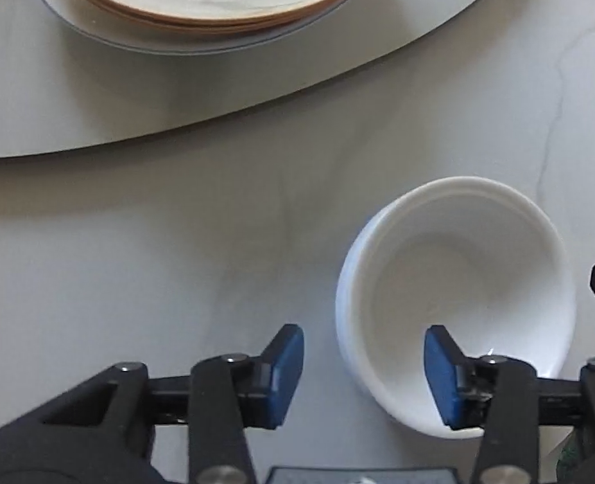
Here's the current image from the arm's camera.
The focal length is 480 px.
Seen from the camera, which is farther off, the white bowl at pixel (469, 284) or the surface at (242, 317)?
surface at (242, 317)
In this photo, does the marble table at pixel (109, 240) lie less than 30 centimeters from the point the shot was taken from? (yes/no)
Yes.
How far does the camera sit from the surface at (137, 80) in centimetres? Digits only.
21.7
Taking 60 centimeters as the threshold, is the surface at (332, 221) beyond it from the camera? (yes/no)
No.
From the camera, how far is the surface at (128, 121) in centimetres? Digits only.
21.5
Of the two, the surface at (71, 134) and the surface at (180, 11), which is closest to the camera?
surface at (180, 11)
